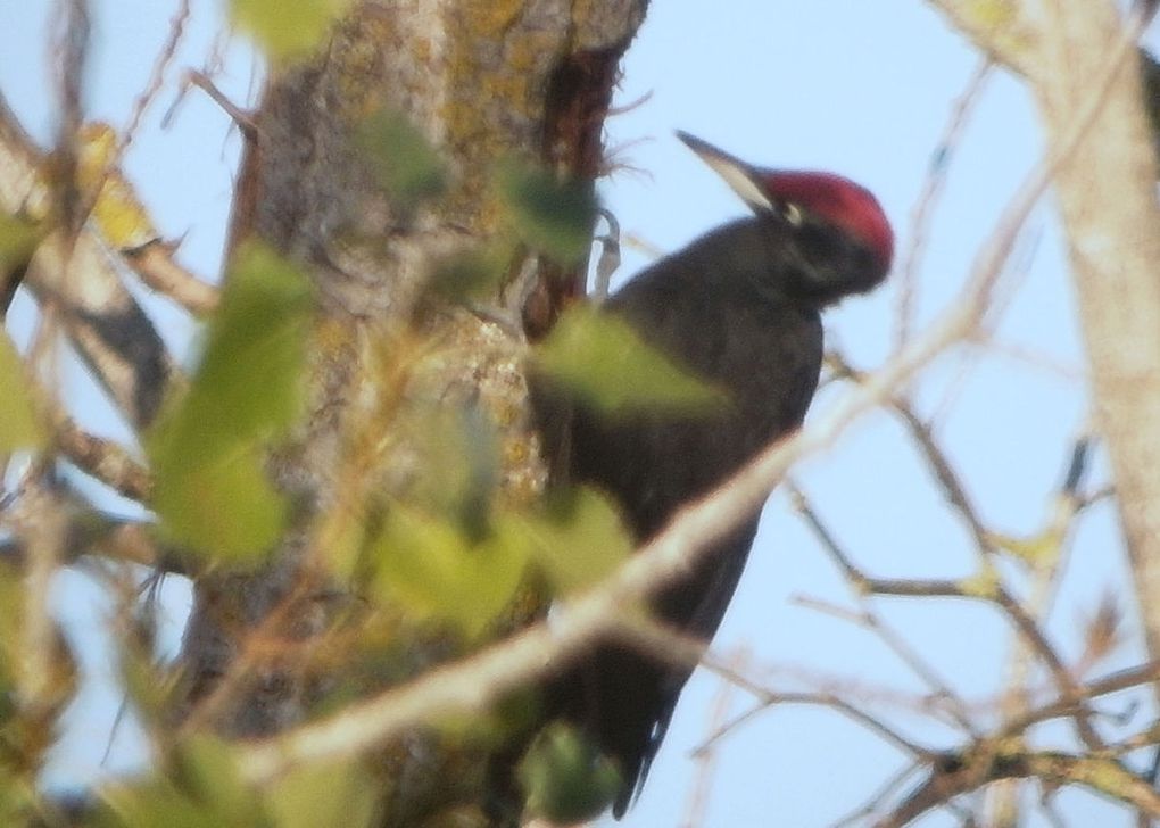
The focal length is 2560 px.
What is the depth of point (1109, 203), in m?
1.307
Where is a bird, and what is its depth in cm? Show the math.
Location: (686, 457)
Endpoints: (616, 814), (797, 174)
Span in pixels = sqrt((797 - 616)^2 + (814 - 174)^2) = 665 px
Real span ≈ 40.0 cm
Distance from the camera = focal length * real span / span in pixels = 2560 * 40.0 / 665 = 154.0 cm
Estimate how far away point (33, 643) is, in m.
0.740
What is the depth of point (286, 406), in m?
0.726
